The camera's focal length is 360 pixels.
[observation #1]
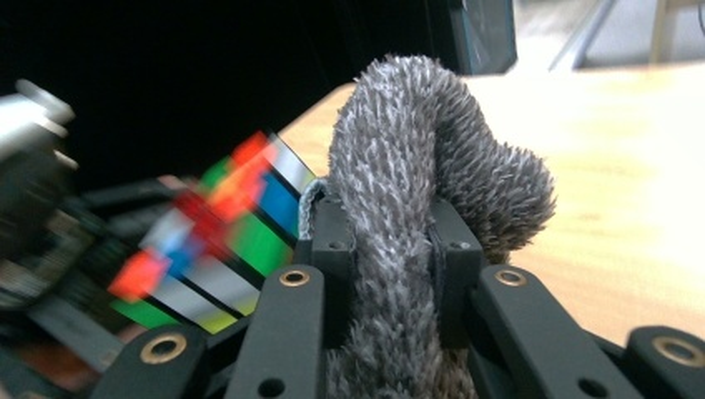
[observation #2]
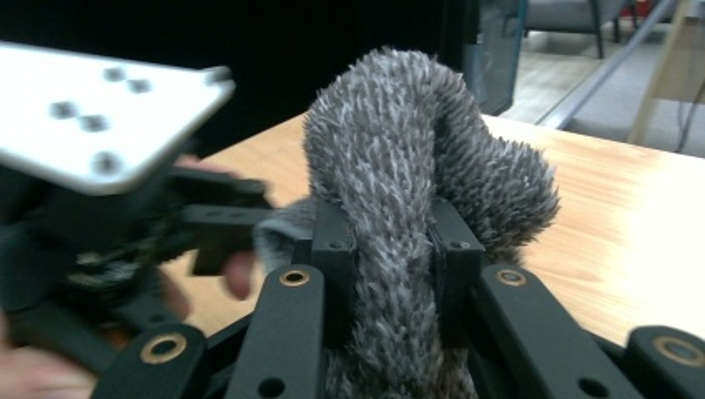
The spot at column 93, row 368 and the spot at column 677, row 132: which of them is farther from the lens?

the spot at column 677, row 132

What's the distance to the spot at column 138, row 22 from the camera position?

90.3 centimeters

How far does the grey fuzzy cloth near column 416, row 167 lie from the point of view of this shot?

8.5 centimeters

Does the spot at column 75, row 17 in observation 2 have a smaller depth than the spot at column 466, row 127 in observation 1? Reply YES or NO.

NO

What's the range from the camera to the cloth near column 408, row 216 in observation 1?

8.3 centimeters

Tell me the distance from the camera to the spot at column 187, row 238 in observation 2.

14.6 centimeters

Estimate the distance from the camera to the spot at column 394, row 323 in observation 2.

7.5 centimeters

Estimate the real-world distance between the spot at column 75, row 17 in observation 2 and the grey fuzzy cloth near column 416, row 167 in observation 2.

105.8 centimeters

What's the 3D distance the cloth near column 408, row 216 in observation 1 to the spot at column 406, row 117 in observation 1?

2.6 centimeters

